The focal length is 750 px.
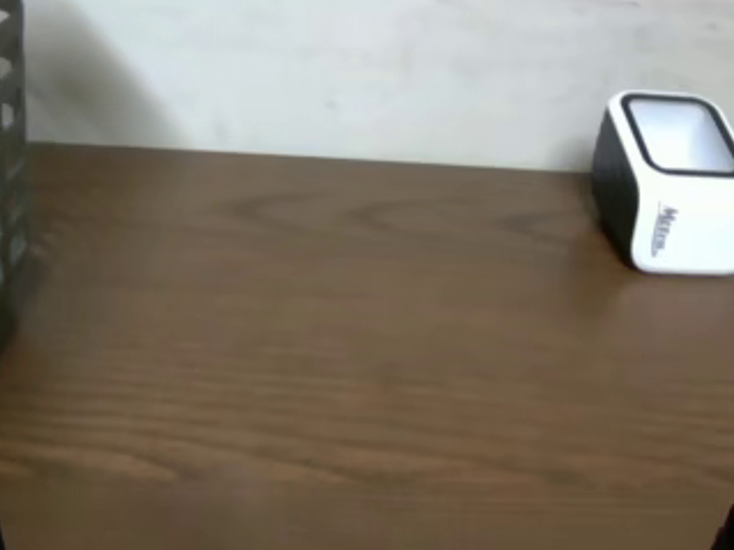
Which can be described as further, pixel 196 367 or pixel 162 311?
pixel 162 311

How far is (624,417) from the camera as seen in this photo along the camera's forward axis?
1.235 feet

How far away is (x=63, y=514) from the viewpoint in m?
0.295

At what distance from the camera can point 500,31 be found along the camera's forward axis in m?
0.569

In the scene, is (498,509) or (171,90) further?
(171,90)

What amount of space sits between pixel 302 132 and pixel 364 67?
7.2cm

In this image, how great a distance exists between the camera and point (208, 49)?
0.564 meters

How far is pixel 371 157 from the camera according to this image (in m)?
0.619

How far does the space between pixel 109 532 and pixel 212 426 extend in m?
0.070

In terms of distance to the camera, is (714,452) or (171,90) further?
(171,90)

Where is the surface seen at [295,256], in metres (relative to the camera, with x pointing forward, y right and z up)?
(0.479, -0.046, 0.012)

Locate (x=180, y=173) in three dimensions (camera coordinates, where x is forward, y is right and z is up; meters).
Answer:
(0.571, -0.143, 0.077)

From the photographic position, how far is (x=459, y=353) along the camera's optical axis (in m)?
0.409

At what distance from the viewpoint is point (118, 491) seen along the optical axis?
12.10 inches

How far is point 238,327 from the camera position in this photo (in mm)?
412

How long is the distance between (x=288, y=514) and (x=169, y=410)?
0.084 metres

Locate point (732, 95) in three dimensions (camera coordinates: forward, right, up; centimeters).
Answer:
(60.7, 29.6, 14.5)

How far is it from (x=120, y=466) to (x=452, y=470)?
0.477ft

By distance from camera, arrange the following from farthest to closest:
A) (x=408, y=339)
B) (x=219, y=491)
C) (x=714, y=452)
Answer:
(x=408, y=339) → (x=714, y=452) → (x=219, y=491)

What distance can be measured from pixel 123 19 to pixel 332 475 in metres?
0.391

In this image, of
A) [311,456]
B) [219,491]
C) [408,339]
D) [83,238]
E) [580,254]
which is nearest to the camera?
[219,491]

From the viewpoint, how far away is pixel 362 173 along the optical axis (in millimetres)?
595

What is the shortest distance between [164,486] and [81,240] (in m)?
0.221
